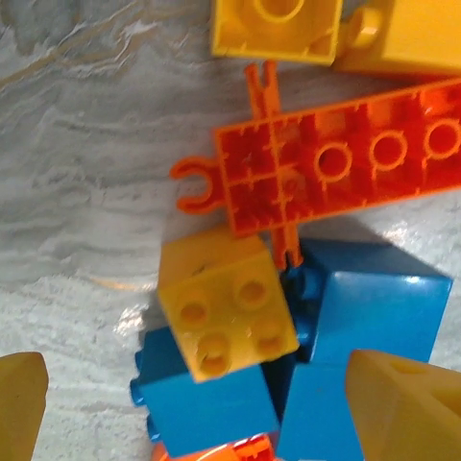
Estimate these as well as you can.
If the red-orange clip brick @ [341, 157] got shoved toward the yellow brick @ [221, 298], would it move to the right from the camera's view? No
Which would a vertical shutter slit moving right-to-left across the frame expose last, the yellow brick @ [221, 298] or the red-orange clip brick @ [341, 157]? The yellow brick
